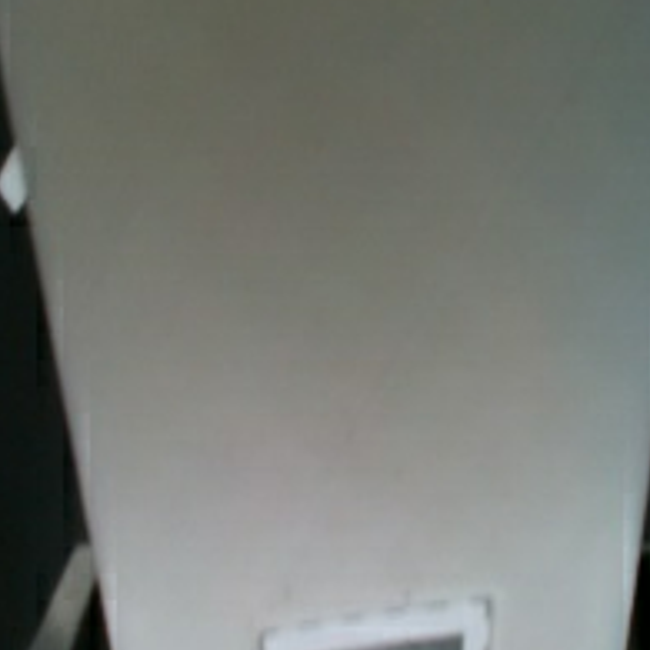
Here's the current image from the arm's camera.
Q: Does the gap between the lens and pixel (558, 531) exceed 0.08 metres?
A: No.
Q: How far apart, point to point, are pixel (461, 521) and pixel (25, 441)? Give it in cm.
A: About 25.0 centimetres apart.
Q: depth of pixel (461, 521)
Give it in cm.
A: About 5.9 centimetres.
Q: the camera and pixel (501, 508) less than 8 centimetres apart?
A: Yes.
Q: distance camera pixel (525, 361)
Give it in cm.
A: Pixel (525, 361) sits about 5.4 centimetres away.
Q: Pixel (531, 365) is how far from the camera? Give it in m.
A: Maybe 0.054 metres.
